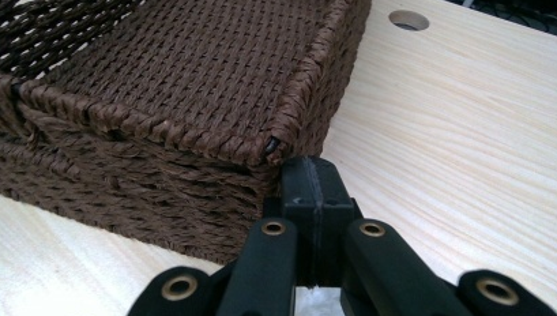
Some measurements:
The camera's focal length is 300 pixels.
What distance is there between pixel [151, 10] and pixel [3, 98]? Use cm. Tell me briefly. I get 26.9 cm.
Determine the distance from pixel [145, 131] to pixel [101, 194]. Use cm. Tell me briefly. About 7.0 cm, straight-line.
Estimate depth: pixel [3, 98]. Use cm. Tell me briefly. That's 12.0 cm.
Determine whether pixel [101, 194] or pixel [251, 34] is closer to the camera. Tell me briefly. Pixel [101, 194], by the look of it.
Camera distance of pixel [94, 228]? Use cm. Tell me briefly. It's about 19.1 cm away.
How far off is pixel [151, 10] from whoever took this picture? Use cm. Tell me briefly. The depth is 34.2 cm.
Between pixel [251, 34] and pixel [94, 228], how far is it? Use cm. Tell me briefly. approx 23.8 cm
